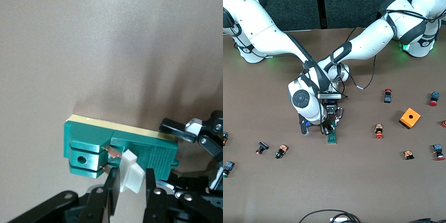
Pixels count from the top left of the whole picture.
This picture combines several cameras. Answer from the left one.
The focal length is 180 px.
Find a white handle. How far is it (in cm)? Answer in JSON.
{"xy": [130, 174], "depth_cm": 15.7}
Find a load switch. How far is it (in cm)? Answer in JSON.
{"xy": [95, 141], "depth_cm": 16.4}
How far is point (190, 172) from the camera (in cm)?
21.8
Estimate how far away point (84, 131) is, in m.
0.17
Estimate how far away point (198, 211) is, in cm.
9.6
